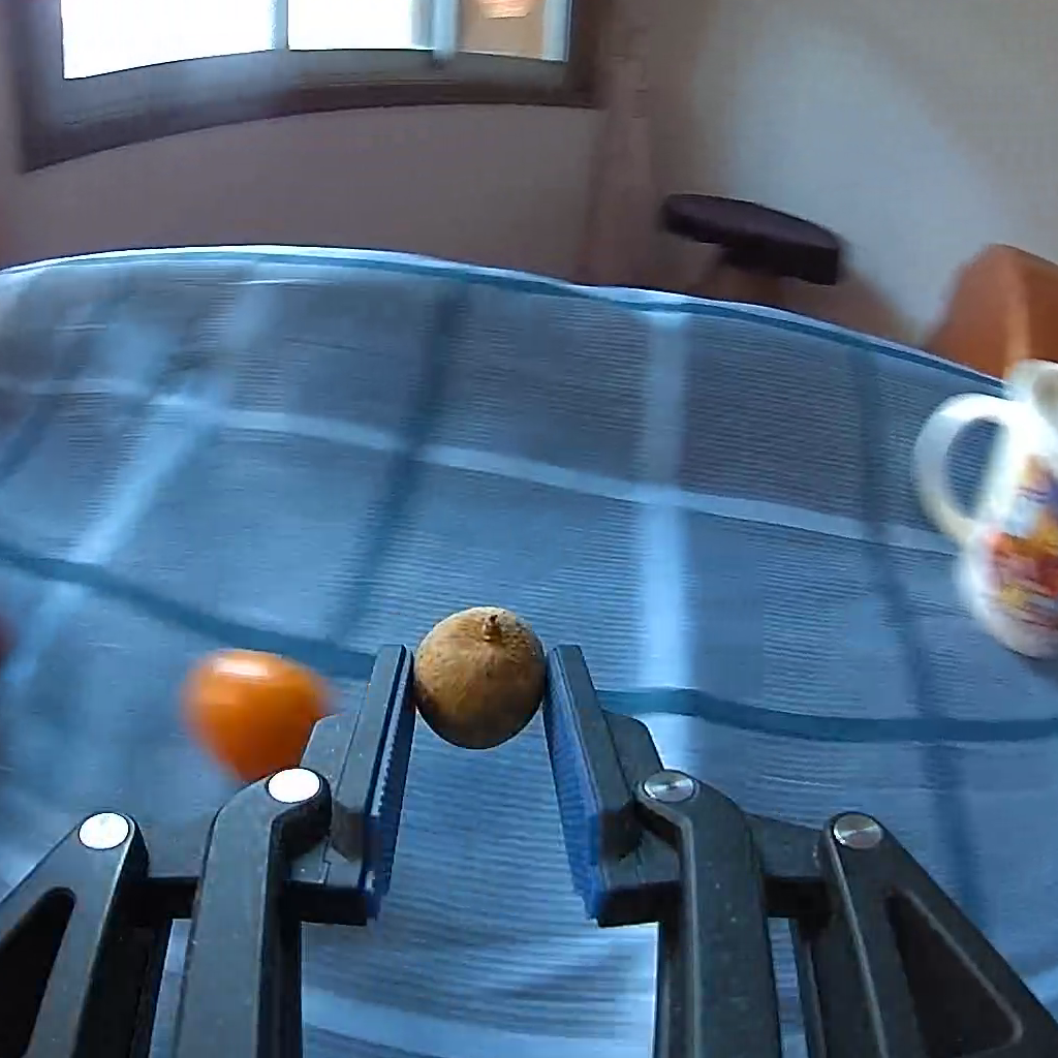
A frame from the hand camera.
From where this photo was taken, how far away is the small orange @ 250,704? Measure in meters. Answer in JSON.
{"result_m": 0.142}

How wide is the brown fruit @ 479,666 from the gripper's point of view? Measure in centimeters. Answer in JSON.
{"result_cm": 2.3}

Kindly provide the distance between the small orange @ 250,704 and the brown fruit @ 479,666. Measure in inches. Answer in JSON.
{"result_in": 2.7}

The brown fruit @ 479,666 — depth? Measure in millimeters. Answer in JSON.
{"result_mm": 106}

